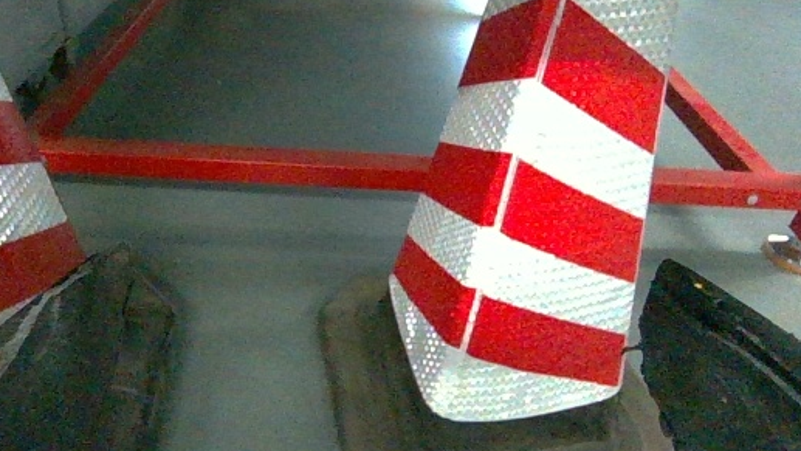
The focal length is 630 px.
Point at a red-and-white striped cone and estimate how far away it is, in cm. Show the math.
Pixel: (512, 282)
Edges: (464, 73), (662, 103)
Apparent size = sqrt((662 - 464)^2 + (103 - 73)^2) = 200 px
Physical size: about 15.9 cm
Distance = focal length * physical size / apparent size = 630 * 15.9 / 200 = 50.1 cm
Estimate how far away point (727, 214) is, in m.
1.040
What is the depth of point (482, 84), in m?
0.530
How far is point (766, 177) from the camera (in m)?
0.888
